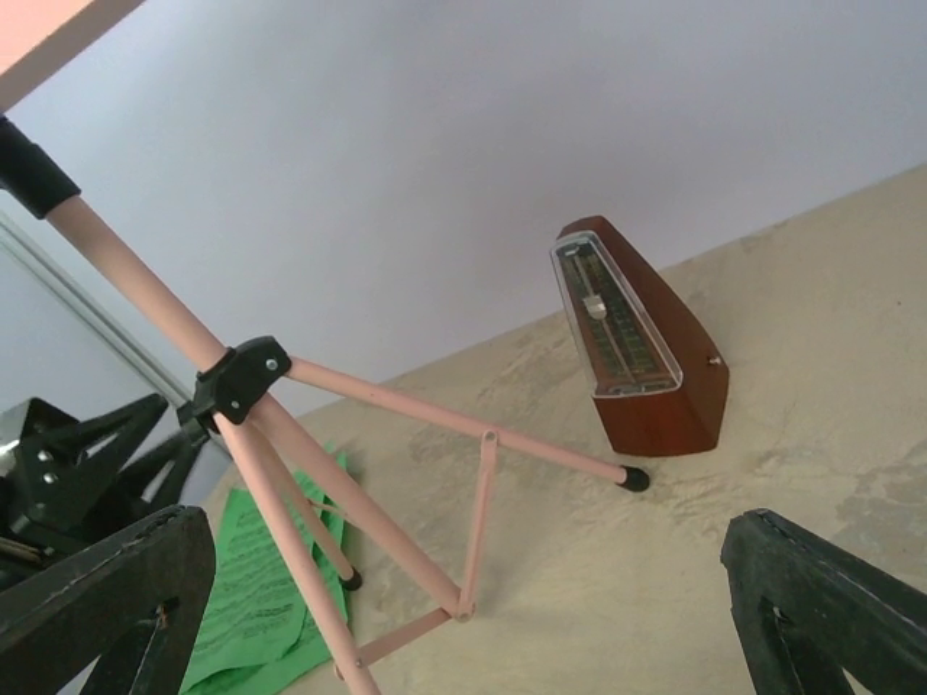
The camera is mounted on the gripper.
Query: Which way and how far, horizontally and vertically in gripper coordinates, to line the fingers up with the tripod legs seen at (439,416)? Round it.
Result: left: 2cm / down: 14cm
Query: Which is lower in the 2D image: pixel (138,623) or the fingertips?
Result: pixel (138,623)
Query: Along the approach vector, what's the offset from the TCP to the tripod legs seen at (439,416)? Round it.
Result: 25cm
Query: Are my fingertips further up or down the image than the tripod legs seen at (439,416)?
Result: down
